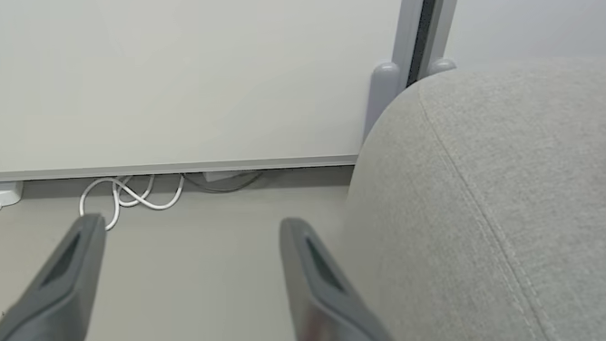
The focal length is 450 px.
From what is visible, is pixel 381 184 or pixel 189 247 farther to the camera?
pixel 189 247

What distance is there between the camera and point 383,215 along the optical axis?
0.381 metres

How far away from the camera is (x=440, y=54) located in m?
0.728

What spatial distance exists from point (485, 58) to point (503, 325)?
581 millimetres

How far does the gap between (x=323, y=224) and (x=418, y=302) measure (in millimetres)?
475

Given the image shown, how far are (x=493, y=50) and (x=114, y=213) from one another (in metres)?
0.663

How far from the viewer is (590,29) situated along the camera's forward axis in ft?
2.406

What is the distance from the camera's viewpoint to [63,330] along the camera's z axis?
2.72 inches

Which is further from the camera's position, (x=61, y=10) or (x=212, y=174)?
(x=212, y=174)

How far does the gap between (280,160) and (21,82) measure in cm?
45.4

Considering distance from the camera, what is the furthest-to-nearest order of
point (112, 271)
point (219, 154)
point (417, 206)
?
point (219, 154) > point (112, 271) > point (417, 206)

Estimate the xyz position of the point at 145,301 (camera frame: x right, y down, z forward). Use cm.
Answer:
(-22.9, 19.4, 60.8)

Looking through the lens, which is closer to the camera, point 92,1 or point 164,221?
point 92,1

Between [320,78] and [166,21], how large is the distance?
24.9 centimetres

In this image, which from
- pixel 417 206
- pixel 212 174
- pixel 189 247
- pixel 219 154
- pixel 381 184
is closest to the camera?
pixel 417 206

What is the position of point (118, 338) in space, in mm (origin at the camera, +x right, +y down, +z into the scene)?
(-249, 231, 552)

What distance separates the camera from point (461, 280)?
0.271m

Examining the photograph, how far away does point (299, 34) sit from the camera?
0.672 m

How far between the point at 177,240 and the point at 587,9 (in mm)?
684

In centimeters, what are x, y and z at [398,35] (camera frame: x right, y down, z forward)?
(13.2, -19.3, 70.0)

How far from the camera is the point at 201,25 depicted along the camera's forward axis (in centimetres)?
64.0

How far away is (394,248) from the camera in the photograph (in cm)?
34.8

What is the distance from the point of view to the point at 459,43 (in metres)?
0.721
